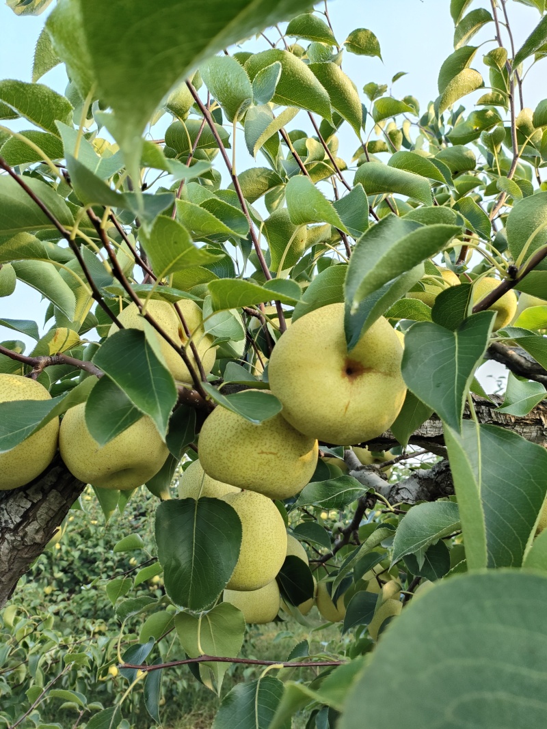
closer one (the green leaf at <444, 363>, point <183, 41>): point <183, 41>
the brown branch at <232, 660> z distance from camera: 65 cm
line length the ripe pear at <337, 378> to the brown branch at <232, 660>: 32 cm
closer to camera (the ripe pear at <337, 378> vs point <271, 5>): point <271, 5>
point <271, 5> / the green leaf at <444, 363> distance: 23 cm
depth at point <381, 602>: 77 cm
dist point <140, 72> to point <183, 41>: 2 cm
